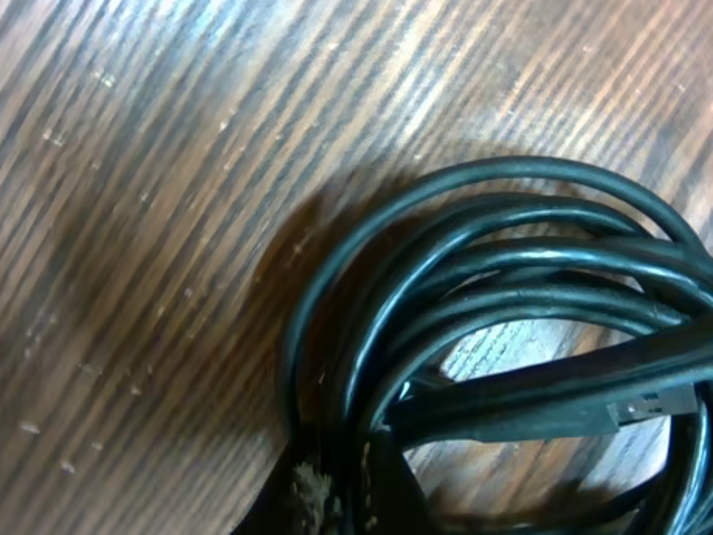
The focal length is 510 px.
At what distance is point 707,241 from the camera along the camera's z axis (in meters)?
0.121

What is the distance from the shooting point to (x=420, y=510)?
6.2 cm

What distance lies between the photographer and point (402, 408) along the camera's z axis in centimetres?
9.6

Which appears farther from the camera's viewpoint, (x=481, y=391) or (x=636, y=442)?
(x=636, y=442)

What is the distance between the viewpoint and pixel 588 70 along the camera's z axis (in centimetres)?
10.1

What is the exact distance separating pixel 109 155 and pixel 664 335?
9.6 cm

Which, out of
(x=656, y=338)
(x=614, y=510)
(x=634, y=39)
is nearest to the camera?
(x=656, y=338)

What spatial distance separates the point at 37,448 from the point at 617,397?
0.105m

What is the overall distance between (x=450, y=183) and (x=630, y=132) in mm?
44

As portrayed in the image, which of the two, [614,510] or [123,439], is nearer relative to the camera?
[123,439]

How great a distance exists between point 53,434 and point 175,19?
0.259 ft

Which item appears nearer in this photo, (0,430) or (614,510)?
(0,430)

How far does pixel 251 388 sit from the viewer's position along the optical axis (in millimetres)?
102

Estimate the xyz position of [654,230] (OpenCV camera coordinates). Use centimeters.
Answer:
(6.8, -0.8, 11.5)

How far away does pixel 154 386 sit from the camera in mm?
97

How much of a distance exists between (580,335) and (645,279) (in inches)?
0.88

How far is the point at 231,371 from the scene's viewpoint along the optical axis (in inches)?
3.94

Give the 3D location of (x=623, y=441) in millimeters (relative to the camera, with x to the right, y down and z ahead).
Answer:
(71, 46, 133)

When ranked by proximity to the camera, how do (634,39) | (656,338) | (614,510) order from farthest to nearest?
1. (614,510)
2. (634,39)
3. (656,338)

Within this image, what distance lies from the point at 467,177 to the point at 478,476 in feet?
0.245

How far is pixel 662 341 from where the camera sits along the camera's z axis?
0.081 meters

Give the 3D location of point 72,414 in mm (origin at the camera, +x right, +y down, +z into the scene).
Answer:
(-54, 28, 95)

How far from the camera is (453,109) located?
0.097 metres
